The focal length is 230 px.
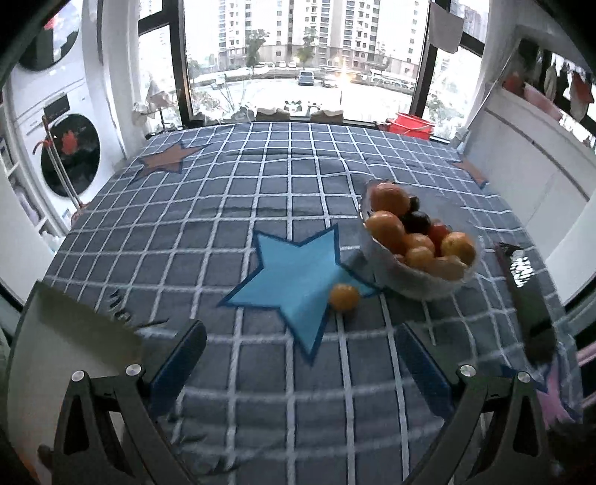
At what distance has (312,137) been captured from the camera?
14.88 inches

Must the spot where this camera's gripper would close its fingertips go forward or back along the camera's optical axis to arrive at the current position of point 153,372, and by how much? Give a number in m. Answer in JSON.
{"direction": "back", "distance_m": 0.069}

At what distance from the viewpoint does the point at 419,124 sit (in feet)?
3.861

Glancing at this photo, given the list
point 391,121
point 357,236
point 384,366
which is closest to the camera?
point 384,366

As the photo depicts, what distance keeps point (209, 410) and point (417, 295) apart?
17.6cm

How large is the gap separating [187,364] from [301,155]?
32.1 cm

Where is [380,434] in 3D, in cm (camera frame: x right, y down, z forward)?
(5.3, 12.0, 11.2)

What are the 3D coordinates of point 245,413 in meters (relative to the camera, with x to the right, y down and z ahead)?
(-0.036, 0.102, 0.120)

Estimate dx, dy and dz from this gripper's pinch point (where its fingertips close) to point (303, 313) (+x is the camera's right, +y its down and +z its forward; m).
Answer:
(0.002, 0.009, 0.039)

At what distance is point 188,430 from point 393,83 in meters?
2.198

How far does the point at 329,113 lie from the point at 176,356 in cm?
161.6

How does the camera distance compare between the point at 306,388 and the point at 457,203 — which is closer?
the point at 306,388

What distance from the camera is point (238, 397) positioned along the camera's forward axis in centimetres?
12.7

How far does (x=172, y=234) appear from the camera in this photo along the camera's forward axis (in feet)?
0.715

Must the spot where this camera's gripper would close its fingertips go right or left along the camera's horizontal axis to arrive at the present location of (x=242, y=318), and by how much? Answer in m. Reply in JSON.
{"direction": "left", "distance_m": 0.044}

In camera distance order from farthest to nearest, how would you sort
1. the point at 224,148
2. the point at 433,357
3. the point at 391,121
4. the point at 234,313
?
the point at 391,121 → the point at 224,148 → the point at 234,313 → the point at 433,357

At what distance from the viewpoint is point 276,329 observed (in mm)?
161

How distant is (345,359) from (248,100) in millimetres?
2118

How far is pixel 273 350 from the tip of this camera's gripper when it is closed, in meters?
0.042

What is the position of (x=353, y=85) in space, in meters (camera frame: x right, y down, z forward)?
(0.452, -1.458, 1.552)

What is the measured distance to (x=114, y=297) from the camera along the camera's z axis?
0.538 ft

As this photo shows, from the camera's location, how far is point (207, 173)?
0.963 ft

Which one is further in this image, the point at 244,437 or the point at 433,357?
the point at 244,437

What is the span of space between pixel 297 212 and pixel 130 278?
187 mm

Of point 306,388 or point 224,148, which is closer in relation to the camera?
point 306,388

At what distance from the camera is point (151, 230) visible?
8.71 inches

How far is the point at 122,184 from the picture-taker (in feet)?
0.941
